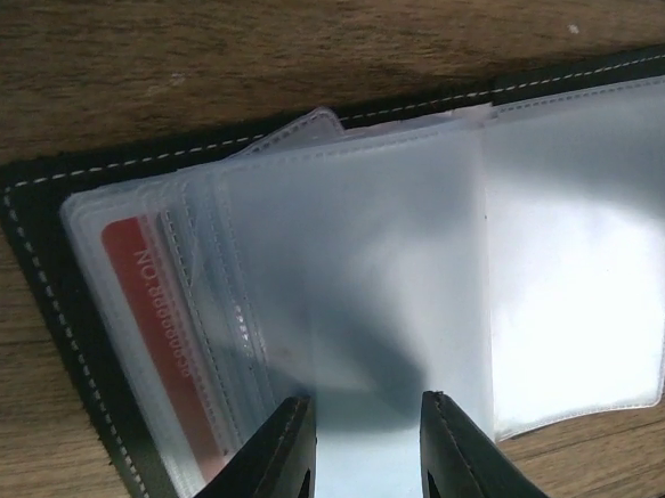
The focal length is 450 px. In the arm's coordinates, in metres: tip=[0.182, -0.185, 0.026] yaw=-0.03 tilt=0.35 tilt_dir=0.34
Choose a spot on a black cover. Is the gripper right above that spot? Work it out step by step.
Black cover: pixel (33, 187)
Going straight down, the gripper lands at: (365, 415)
Gap right in the picture ≈ -0.057 m
Gap up in the picture ≈ 0.050 m
Picture right, in the arm's axes = (cos(yaw), sin(yaw)) = (cos(-0.03), sin(-0.03)) = (1.000, -0.030)
Picture up, in the arm's axes = (-sin(yaw), cos(yaw)) = (0.030, 1.000)
Move = gap right × picture right + gap up × picture up = -0.057 × (1.000, -0.030) + 0.050 × (0.030, 1.000) = (-0.056, 0.052) m
Target = tip + move = (0.182, -0.185) + (-0.056, 0.052) = (0.126, -0.133) m
Length of the move = √((-0.056)² + 0.052²) = 0.076 m
Lined up (within 0.02 m)? 0.076 ≥ 0.02, so no
